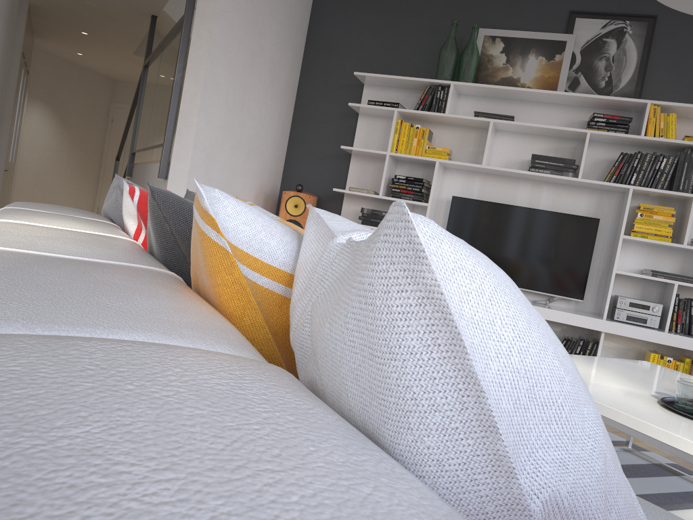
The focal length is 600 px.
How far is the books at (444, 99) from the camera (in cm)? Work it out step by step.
Endpoints: (447, 86), (442, 113)
Real size ≈ 21.6 cm
Size in the image = √((447 - 442)² + (113 - 86)²) = 27 px
Distance = focal length · real size / size in the image = 600 · 21.6 / 27 = 480.0 cm
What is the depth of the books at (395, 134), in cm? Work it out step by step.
Endpoints: (399, 119), (393, 152)
Real size ≈ 27.4 cm
Size in the image = √((399 - 393)² + (152 - 119)²) = 34 px
Distance = focal length · real size / size in the image = 600 · 27.4 / 34 = 483.5 cm
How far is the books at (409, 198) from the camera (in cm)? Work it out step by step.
Endpoints: (390, 194), (427, 201)
Real size ≈ 30.3 cm
Size in the image = √((427 - 390)² + (201 - 194)²) = 38 px
Distance = focal length · real size / size in the image = 600 · 30.3 / 38 = 478.4 cm
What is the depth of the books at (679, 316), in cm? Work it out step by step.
Endpoints: (681, 298), (678, 333)
Real size ≈ 24.9 cm
Size in the image = √((681 - 678)² + (333 - 298)²) = 35 px
Distance = focal length · real size / size in the image = 600 · 24.9 / 35 = 426.9 cm
